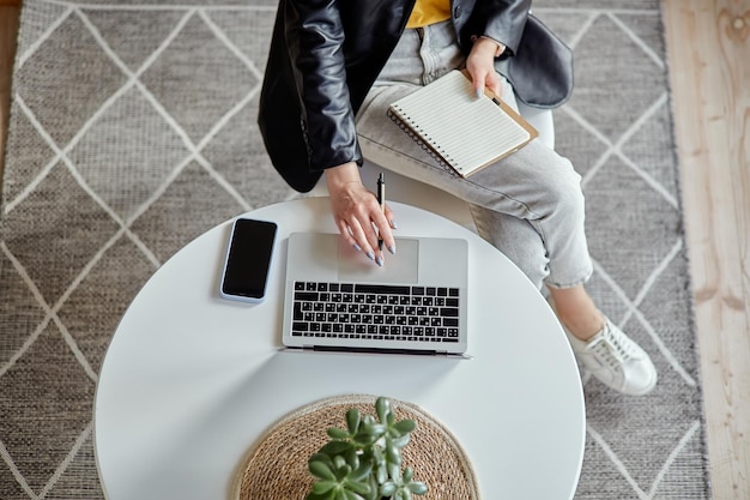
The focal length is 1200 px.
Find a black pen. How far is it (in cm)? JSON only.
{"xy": [381, 204], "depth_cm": 200.6}
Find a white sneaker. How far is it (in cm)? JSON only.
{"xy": [616, 360], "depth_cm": 241.8}
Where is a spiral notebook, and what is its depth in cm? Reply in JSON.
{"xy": [461, 124], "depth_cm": 206.8}
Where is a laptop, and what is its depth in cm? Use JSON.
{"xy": [375, 295], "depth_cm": 195.5}
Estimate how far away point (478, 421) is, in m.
1.897
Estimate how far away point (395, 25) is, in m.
2.084
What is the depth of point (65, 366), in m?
2.517
